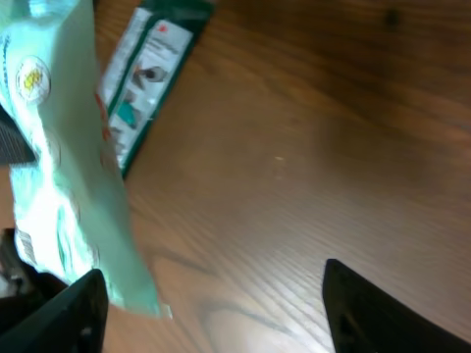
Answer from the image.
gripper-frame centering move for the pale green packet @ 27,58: 6 cm left, 6 cm up
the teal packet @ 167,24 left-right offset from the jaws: 5 cm left
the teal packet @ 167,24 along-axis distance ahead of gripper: 36 cm
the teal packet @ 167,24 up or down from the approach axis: up
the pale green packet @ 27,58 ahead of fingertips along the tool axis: 4 cm
